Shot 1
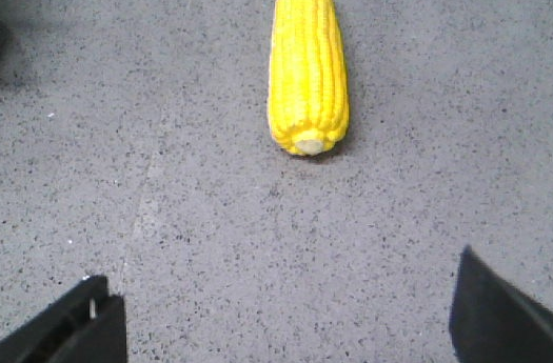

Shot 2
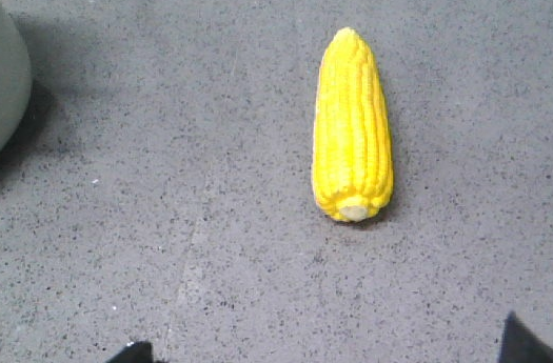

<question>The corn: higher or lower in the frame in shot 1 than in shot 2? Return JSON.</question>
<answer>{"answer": "higher"}</answer>
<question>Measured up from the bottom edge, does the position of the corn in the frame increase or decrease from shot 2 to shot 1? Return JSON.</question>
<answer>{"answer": "increase"}</answer>
